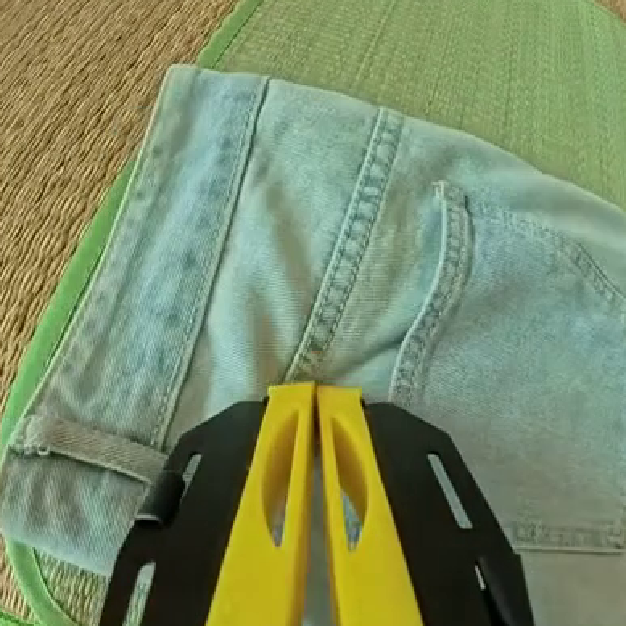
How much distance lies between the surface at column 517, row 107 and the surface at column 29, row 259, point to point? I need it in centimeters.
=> 41.1 centimeters
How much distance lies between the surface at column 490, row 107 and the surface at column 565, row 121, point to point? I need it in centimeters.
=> 9.1 centimeters
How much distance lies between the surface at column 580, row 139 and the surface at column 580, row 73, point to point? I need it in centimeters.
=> 11.9 centimeters
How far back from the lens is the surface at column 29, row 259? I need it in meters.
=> 0.251 meters
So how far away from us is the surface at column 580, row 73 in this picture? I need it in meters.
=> 0.431 meters
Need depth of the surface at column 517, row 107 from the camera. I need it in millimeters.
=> 380 millimeters
